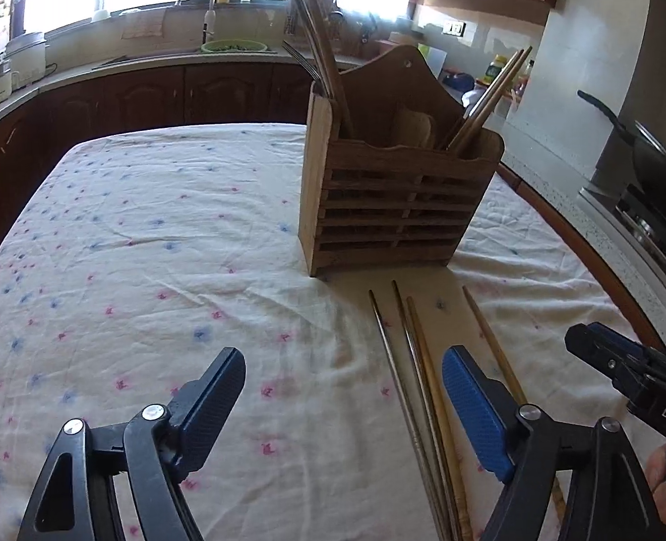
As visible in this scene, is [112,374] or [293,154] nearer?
[112,374]

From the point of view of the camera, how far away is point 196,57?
86.2 centimetres

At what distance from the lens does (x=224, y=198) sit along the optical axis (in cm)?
30.8

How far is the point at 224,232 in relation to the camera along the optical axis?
0.270 metres

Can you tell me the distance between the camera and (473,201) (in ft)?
0.784

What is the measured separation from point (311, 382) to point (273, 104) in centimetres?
118.0

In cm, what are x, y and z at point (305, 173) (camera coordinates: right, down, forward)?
(-2.3, -7.8, 24.2)

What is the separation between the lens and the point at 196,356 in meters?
0.181

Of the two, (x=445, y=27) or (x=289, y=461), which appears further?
(x=445, y=27)

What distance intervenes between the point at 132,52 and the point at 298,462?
185.7 cm

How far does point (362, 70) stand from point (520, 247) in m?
0.289

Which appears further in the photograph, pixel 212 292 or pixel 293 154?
pixel 293 154

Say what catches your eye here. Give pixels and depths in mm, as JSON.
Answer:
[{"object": "tablecloth", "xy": [129, 249], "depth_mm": 232}]

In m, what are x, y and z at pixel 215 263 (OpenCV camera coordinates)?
(-0.095, -0.005, 0.241)

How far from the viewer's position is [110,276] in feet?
0.683

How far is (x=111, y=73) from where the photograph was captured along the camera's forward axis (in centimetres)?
77.0

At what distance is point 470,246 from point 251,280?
23.4 cm

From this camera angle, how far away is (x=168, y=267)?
228mm
